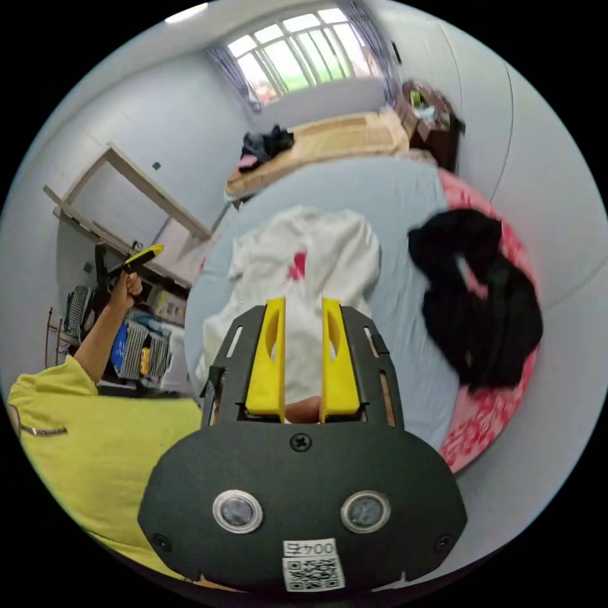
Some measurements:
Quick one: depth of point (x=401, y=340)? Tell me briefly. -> Somewhere near 47.7 centimeters.
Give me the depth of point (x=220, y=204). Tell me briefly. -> Point (x=220, y=204) sits about 298.2 centimeters away.
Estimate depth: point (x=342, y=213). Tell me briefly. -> I'd say 67.8 centimeters.
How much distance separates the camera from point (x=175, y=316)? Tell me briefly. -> Around 216.9 centimeters.
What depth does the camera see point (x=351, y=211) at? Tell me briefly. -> 68.2 centimeters from the camera.
